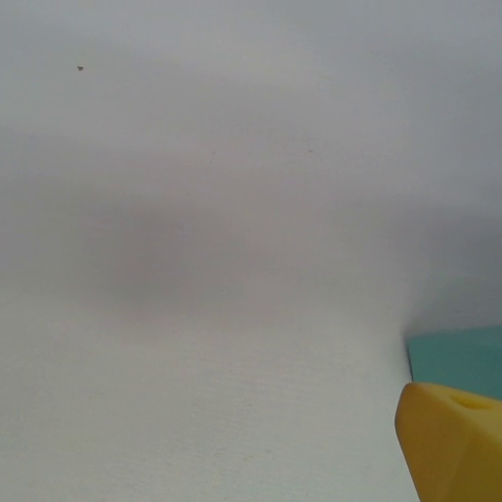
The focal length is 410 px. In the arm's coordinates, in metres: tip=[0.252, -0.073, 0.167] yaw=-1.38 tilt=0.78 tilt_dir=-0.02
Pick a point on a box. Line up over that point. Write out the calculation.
Box: at (473, 357)
Going straight down, the gripper lands at: (145, 387)
Error right in the picture: about 0.219 m
Error up in the picture: about 0.019 m
Picture right, in the arm's axes = (cos(yaw), sin(yaw)) = (cos(-1.38), sin(-1.38)) = (0.190, -0.982)
Picture up, in the arm's axes = (-sin(yaw), cos(yaw)) = (0.982, 0.190)
Move = error right * picture right + error up * picture up = 0.219 * (0.190, -0.982) + 0.019 * (0.982, 0.190) = (0.060, -0.211) m
New position = tip + move = (0.252, -0.073) + (0.060, -0.211) = (0.312, -0.284) m
Length of the move = sqrt(0.060^2 + (-0.211)^2) = 0.219 m
Lined up already (within 0.02 m)? 0.219 >= 0.02, so no
